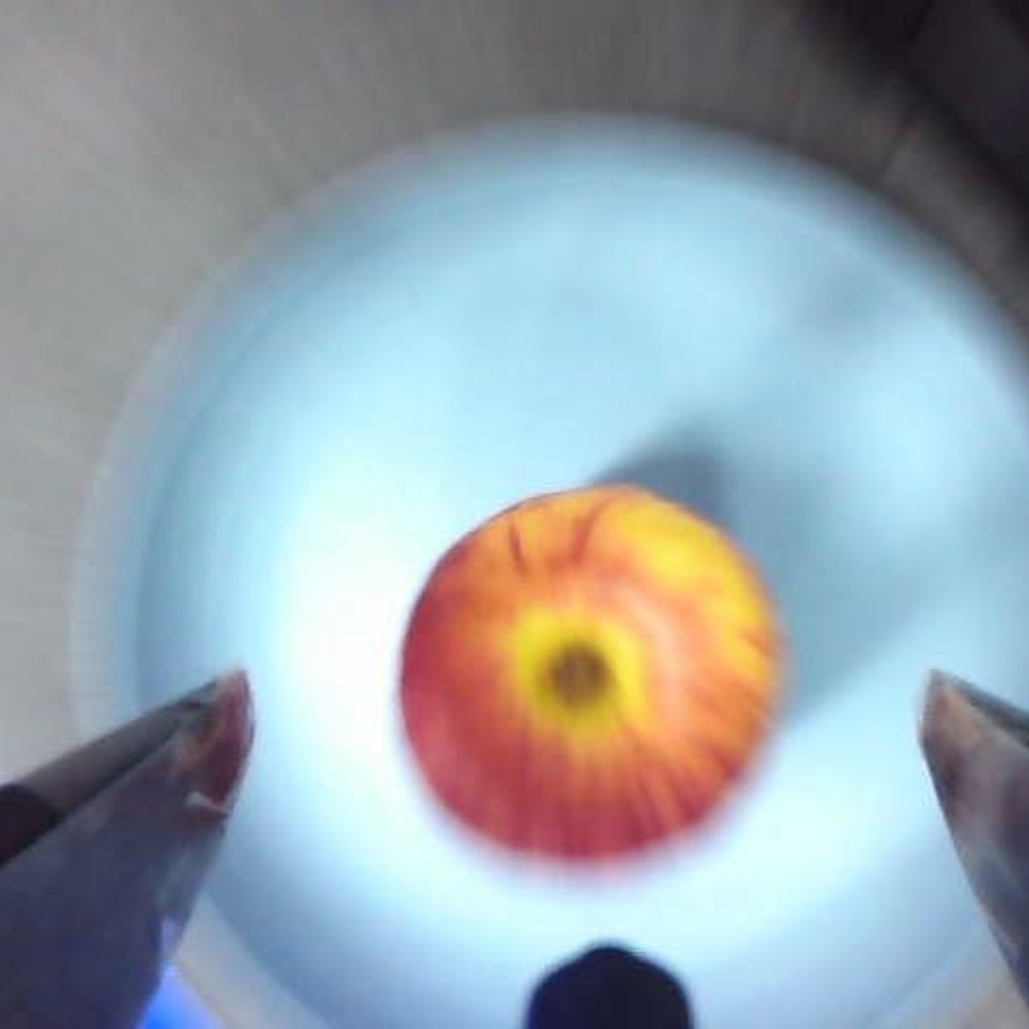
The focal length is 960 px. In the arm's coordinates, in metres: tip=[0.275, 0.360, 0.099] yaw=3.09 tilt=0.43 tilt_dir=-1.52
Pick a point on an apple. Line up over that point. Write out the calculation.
Apple: at (590, 667)
Where the gripper would land: (596, 683)
Error right in the image ≈ -0.001 m
Error up in the image ≈ 0.003 m
Image right, in the arm's axes = (cos(yaw), sin(yaw)) = (cos(3.09), sin(3.09)) = (-0.999, 0.052)
Image up, in the arm's axes = (-sin(yaw), cos(yaw)) = (-0.052, -0.999)
Move = error right * image right + error up * image up = -0.001 * (-0.999, 0.052) + 0.003 * (-0.052, -0.999) = (0.001, -0.003) m
New position = tip + move = (0.275, 0.360) + (0.001, -0.003) = (0.276, 0.357) m
Distance to move = sqrt(0.001^2 + (-0.003)^2) = 0.003 m
Lined up already (within 0.02 m)? 0.003 < 0.02, so yes
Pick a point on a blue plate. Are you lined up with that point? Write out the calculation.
Blue plate: at (534, 324)
Where the gripper would land: (596, 683)
Error right in the image ≈ -0.017 m
Error up in the image ≈ 0.071 m
Image right, in the arm's axes = (cos(yaw), sin(yaw)) = (cos(3.09), sin(3.09)) = (-0.999, 0.052)
Image up, in the arm's axes = (-sin(yaw), cos(yaw)) = (-0.052, -0.999)
Move = error right * image right + error up * image up = -0.017 * (-0.999, 0.052) + 0.071 * (-0.052, -0.999) = (0.013, -0.072) m
New position = tip + move = (0.275, 0.360) + (0.013, -0.072) = (0.288, 0.288) m
Distance to move = sqrt(0.013^2 + (-0.072)^2) = 0.073 m
Lined up (within 0.02 m)? 0.073 >= 0.02, so no
